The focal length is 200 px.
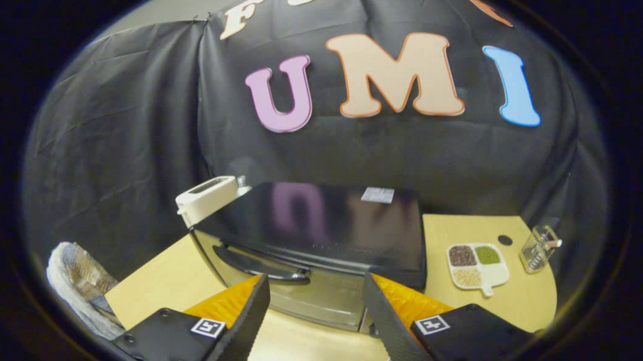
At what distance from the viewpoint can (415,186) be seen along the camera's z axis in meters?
0.575

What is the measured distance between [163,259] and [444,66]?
1.044 m

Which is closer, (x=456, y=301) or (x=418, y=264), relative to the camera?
(x=418, y=264)

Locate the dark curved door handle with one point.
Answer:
[261,265]

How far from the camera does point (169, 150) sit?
741 mm

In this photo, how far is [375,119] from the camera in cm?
55.4

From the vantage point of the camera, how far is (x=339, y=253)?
186 mm

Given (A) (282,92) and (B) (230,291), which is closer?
(B) (230,291)

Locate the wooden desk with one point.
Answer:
[297, 360]

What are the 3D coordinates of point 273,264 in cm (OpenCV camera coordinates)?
(-5.1, 10.1, 19.0)

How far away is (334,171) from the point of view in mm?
681

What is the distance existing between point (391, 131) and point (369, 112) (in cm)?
9.1

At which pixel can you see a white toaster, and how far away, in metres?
(207, 197), 0.539 metres

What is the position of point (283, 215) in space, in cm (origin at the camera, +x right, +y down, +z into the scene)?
(-5.3, 5.5, 27.4)

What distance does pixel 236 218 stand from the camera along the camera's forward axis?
0.271m

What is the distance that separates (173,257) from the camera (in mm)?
433

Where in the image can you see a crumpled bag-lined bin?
(78,281)

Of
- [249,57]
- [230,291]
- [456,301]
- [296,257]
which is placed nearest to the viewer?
[230,291]

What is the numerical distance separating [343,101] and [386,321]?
2.009ft

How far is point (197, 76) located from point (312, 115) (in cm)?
73.3

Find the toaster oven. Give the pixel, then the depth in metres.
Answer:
[316,239], 0.212 metres

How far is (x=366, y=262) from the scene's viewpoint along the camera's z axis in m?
0.167

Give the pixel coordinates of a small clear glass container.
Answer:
(537, 248)
